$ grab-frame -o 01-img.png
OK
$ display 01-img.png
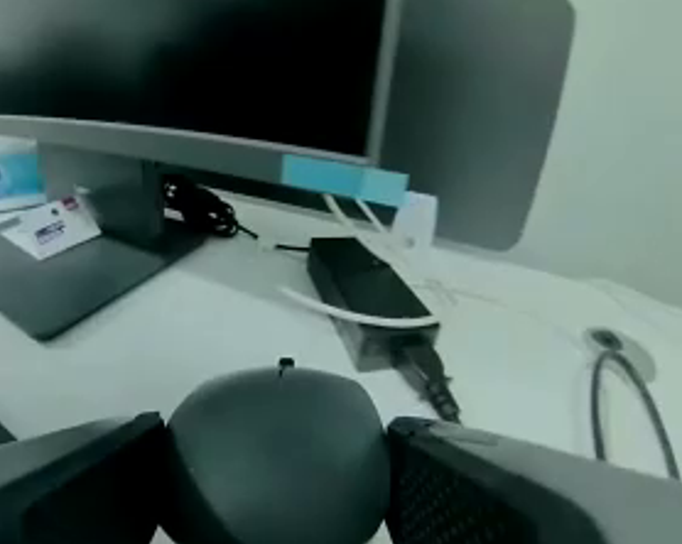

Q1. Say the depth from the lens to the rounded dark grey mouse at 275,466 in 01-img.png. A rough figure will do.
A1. 9 cm

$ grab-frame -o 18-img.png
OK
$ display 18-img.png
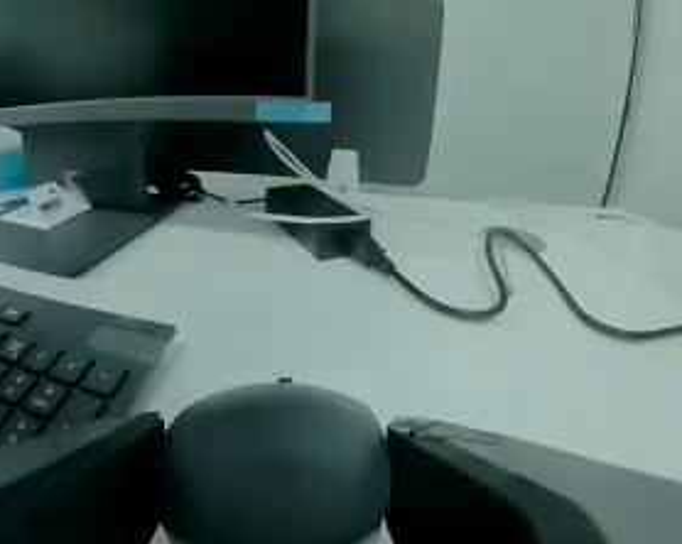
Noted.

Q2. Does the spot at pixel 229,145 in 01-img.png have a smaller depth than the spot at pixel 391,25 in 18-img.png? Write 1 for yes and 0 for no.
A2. 1

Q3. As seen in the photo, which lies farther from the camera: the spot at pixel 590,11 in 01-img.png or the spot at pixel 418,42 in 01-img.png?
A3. the spot at pixel 590,11 in 01-img.png

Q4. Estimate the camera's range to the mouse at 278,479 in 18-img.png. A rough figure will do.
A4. 9 cm

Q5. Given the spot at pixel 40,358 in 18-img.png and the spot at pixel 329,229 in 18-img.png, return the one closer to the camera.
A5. the spot at pixel 40,358 in 18-img.png

